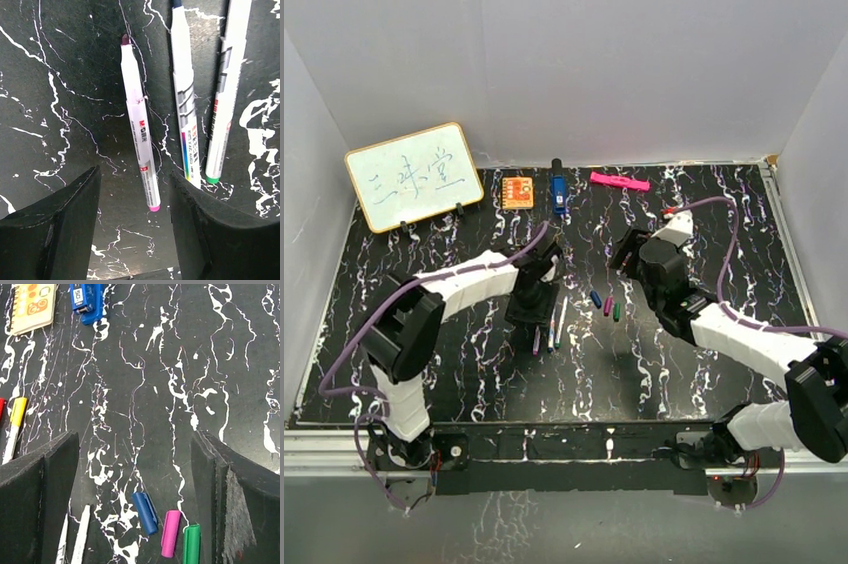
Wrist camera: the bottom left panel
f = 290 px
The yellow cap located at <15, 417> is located 298 mm from the end effector's fingertips.
